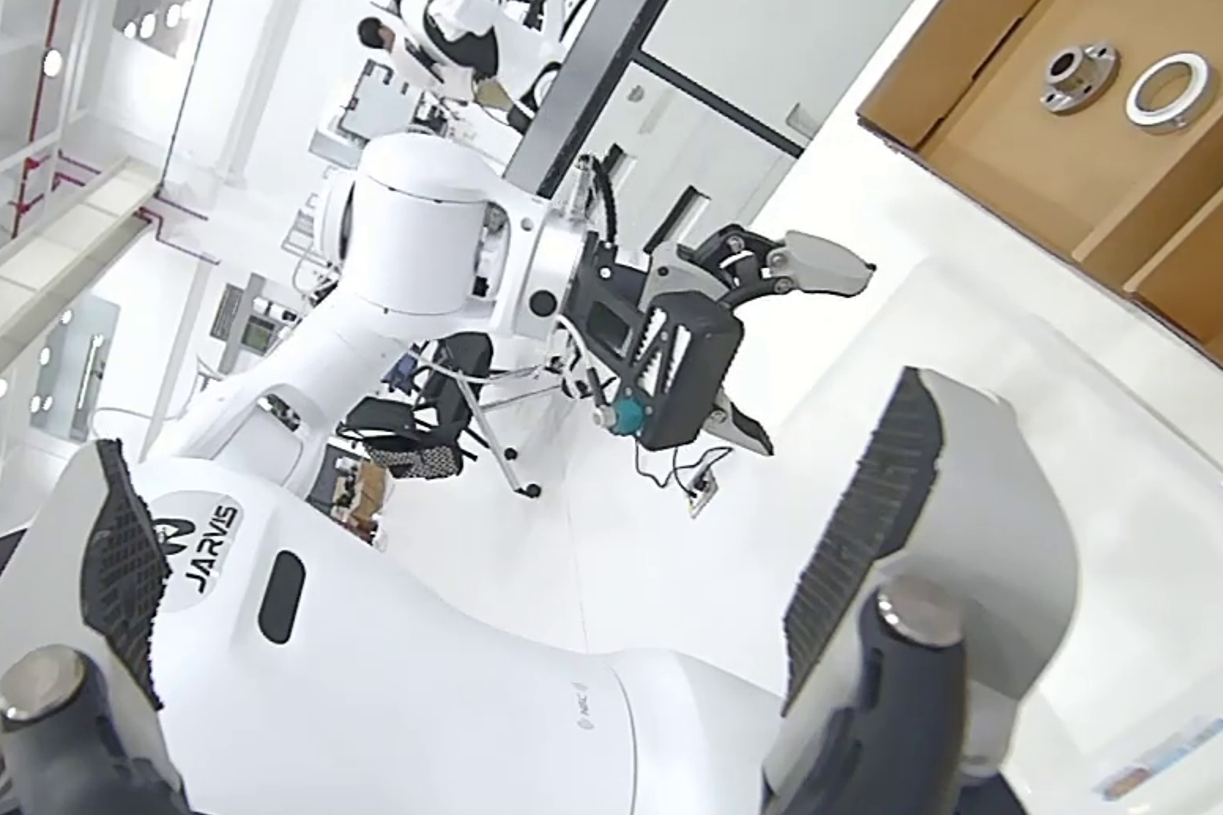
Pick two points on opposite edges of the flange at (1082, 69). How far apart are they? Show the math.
Physical span ~ 5.7 cm
Edge pixels: (1046, 106), (1109, 44)
Apparent span = sqrt((1109 - 1046)**2 + (106 - 44)**2) = 88 px
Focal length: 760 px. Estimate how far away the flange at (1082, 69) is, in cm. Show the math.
Depth = focal length * physical span / apparent span = 760 * 5.7 / 88 = 49.2 cm
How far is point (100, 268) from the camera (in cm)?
513.7
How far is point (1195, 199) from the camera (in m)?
0.382
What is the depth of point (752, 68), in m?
1.005
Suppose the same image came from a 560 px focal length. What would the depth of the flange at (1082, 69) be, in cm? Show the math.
Depth = focal length * physical span / apparent span = 560 * 5.7 / 88 = 36.3 cm
